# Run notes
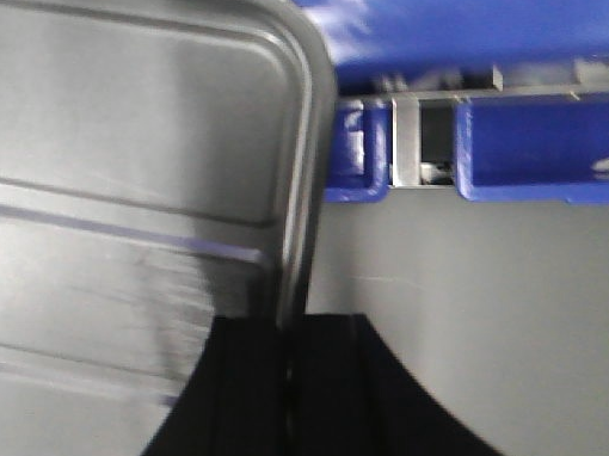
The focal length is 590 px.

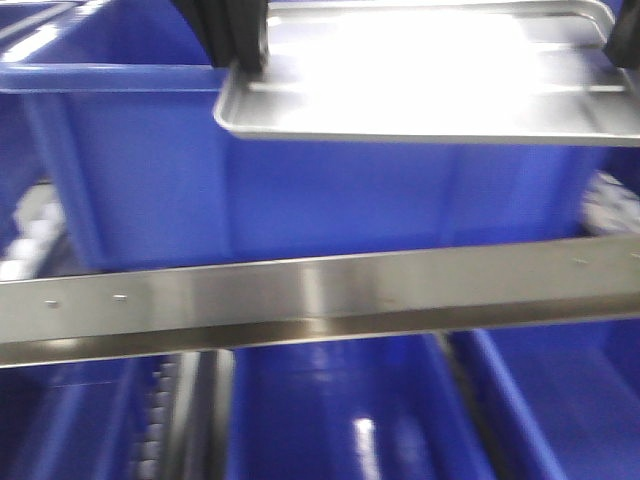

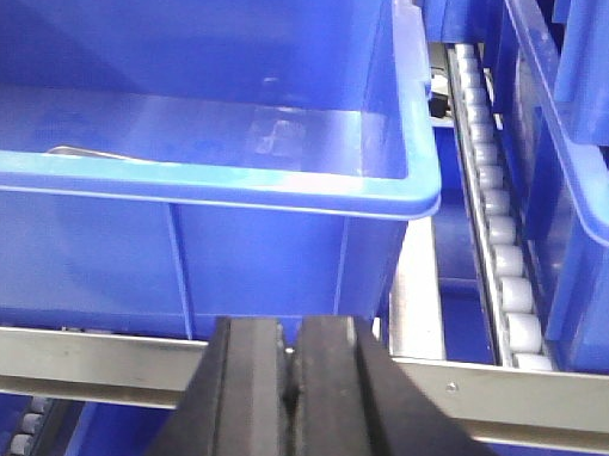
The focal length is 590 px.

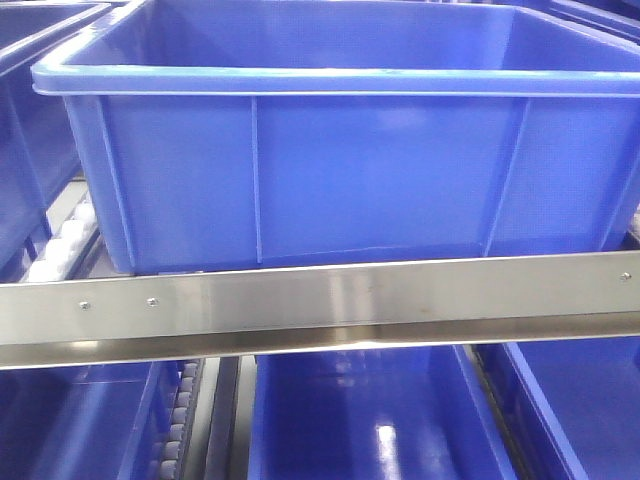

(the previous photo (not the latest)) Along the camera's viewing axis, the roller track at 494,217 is 56.3 cm out.
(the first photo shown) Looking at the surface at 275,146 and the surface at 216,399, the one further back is the surface at 275,146.
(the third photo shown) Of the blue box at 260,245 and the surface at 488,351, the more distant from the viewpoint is the surface at 488,351.
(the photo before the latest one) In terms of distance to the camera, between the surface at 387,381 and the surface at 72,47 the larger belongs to the surface at 72,47.
